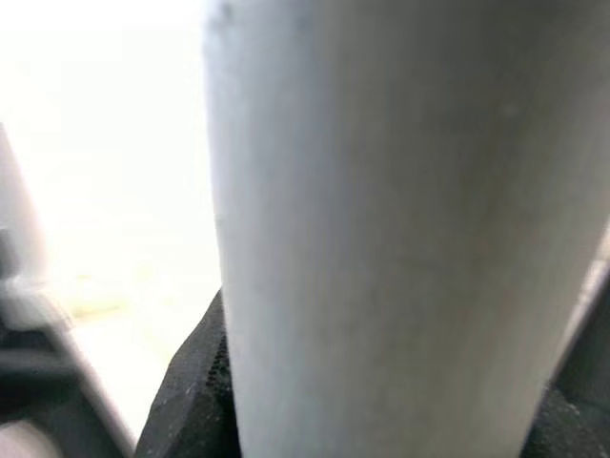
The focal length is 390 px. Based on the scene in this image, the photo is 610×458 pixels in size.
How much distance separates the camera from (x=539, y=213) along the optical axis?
46 mm

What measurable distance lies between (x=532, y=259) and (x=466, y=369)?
0.061ft

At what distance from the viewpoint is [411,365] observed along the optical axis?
55 mm

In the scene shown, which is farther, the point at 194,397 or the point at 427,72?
the point at 194,397

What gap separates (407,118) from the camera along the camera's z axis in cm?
4.2

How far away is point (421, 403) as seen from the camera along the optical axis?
0.057 metres

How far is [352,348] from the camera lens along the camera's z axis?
5.5 cm

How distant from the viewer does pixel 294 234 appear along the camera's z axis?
0.166ft

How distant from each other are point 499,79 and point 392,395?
0.045 metres

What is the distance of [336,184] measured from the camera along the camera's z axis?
0.047 metres

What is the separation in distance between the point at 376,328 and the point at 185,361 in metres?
0.034

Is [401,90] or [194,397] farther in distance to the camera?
[194,397]

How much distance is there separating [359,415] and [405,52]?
0.168 ft

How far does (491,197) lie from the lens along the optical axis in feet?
0.146

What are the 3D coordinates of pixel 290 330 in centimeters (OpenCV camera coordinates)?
(-0.2, 1.5, 5.6)

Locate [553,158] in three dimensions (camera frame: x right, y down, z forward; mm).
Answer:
(29, -8, 44)

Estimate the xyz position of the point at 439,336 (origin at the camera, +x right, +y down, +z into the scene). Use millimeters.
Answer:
(19, 15, 52)

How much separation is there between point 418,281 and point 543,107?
2.4cm

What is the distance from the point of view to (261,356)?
60mm
